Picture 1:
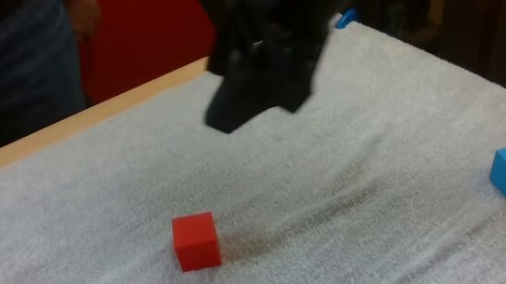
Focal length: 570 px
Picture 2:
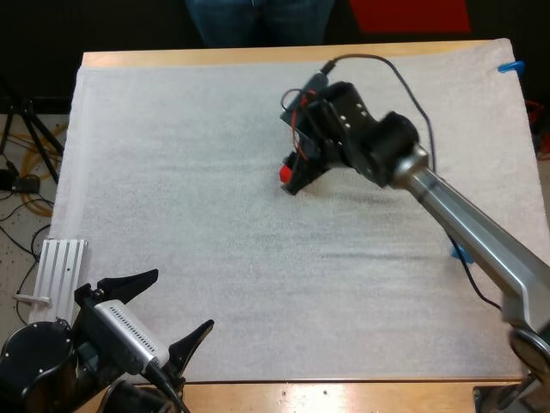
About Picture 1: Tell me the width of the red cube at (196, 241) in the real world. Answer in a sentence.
To grasp the red cube at (196, 241), the gripper must open about 4.1 cm.
